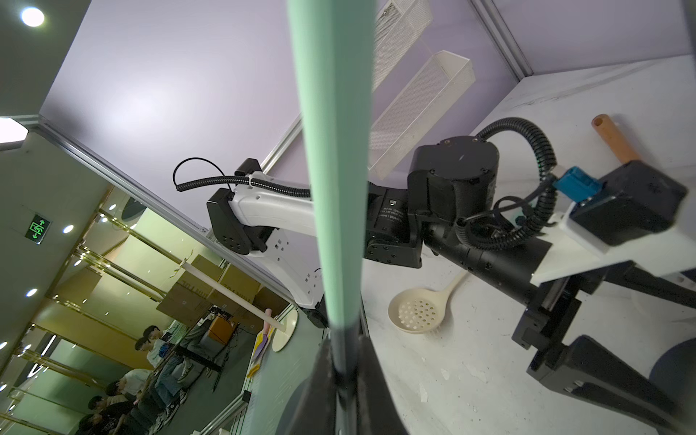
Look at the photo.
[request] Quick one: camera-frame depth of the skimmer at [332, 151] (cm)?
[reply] Around 4.0 centimetres.
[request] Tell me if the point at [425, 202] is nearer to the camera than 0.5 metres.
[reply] Yep.
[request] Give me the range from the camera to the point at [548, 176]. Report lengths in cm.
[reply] Around 15.7 centimetres.
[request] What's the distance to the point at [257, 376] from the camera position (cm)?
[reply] Around 84.1 centimetres.
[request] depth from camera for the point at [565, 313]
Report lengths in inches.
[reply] Around 7.4 inches.
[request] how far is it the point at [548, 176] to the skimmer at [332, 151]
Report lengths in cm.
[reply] Around 17.8 centimetres.
